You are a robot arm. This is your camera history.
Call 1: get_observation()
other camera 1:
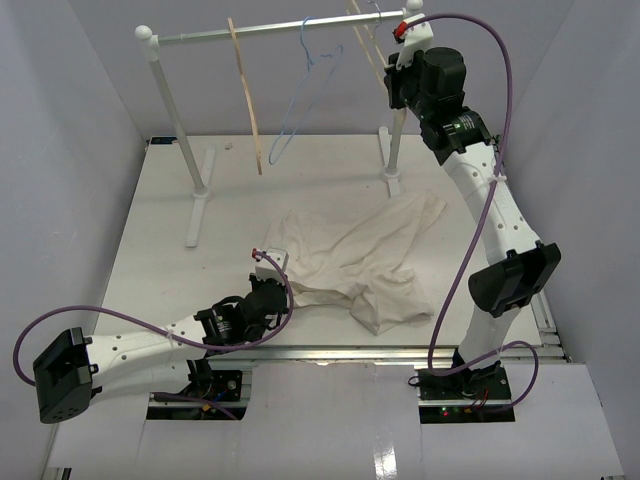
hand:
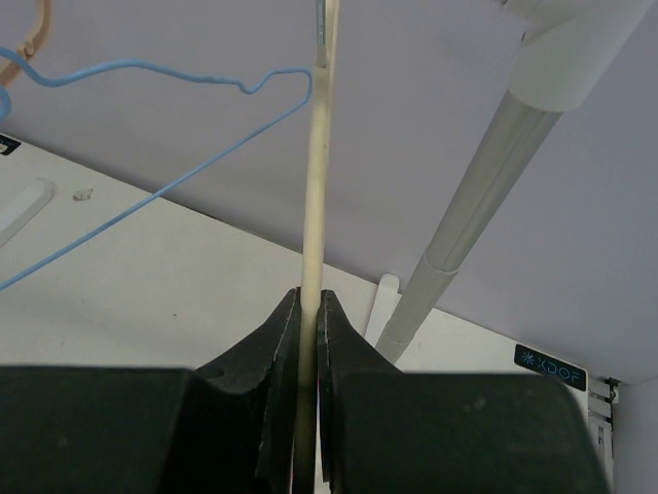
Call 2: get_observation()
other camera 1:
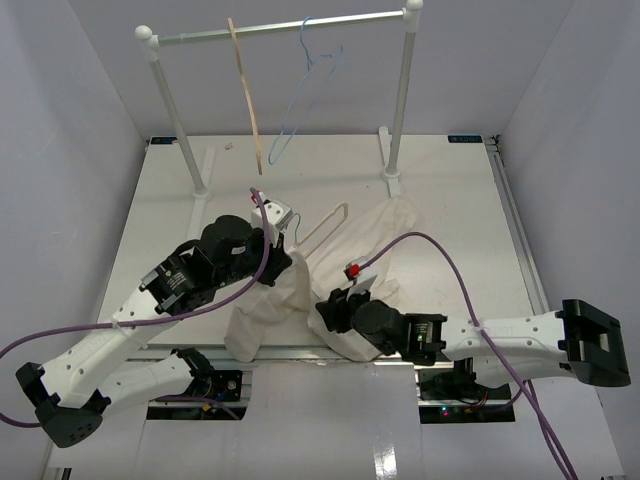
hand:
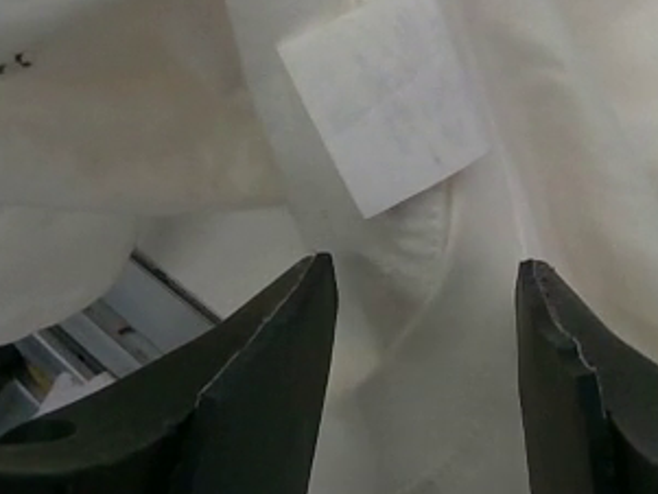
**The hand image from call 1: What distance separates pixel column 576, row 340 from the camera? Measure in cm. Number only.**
57.4

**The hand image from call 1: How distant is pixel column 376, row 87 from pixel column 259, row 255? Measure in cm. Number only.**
33.0

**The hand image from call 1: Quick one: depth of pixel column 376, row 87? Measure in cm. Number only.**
38.7

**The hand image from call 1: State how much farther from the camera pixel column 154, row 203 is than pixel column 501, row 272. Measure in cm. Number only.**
13.7

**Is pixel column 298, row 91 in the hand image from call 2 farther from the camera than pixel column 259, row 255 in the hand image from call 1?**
Nope

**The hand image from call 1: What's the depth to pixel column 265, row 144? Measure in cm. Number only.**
50.0

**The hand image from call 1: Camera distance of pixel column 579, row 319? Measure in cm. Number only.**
53.4

